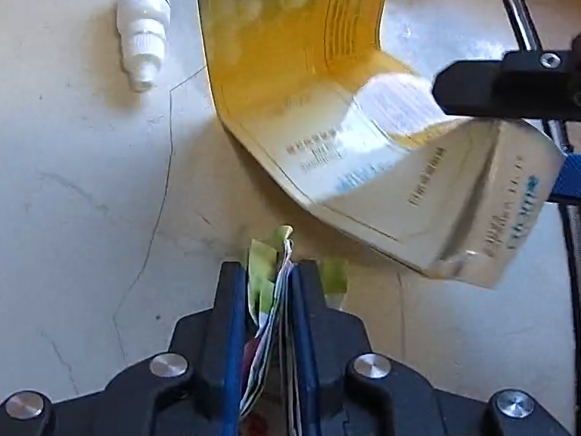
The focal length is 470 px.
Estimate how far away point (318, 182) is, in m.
0.157
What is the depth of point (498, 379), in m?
0.148
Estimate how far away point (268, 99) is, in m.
0.185
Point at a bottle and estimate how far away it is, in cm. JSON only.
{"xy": [141, 17], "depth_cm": 19.4}
